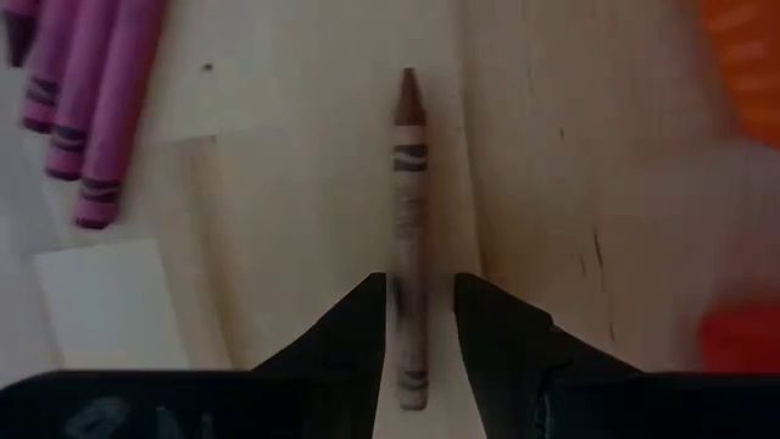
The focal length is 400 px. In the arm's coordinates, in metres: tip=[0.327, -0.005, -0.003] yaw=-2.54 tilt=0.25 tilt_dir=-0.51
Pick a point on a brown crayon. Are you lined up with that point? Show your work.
Brown crayon: pixel (408, 183)
Going straight down, the gripper lands at: (428, 291)
Gap right in the picture ≈ -0.005 m
Gap up in the picture ≈ 0.030 m
Picture right, in the arm's axes = (cos(yaw), sin(yaw)) = (cos(-2.54), sin(-2.54)) = (-0.824, -0.566)
Picture up, in the arm's axes = (-sin(yaw), cos(yaw)) = (0.566, -0.824)
Move = gap right · picture right + gap up · picture up = -0.005 · (-0.824, -0.566) + 0.030 · (0.566, -0.824) = (0.021, -0.022) m
New position = tip + move = (0.327, -0.005) + (0.021, -0.022) = (0.348, -0.027) m
Length of the move = √(0.021² + (-0.022)²) = 0.030 m
Lined up (within 0.02 m)? 0.030 ≥ 0.02, so no
